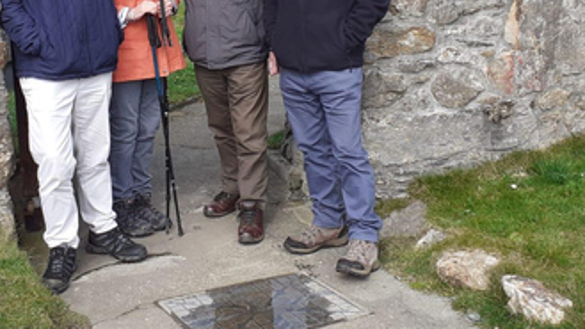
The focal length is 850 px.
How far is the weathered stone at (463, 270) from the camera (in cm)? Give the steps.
Endpoints: (435, 263), (500, 262)
Physical size ≈ 30.5 cm
Size in pixels = √((500 - 435)² + (263 - 262)²) = 65 px
Depth = focal length · physical size / size in pixels = 850 · 30.5 / 65 = 398.8 cm
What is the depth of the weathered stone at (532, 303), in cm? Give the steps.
Endpoints: (501, 276), (570, 309)
Physical size ≈ 32.4 cm
Size in pixels = √((570 - 501)² + (309 - 276)²) = 76 px
Depth = focal length · physical size / size in pixels = 850 · 32.4 / 76 = 362.4 cm
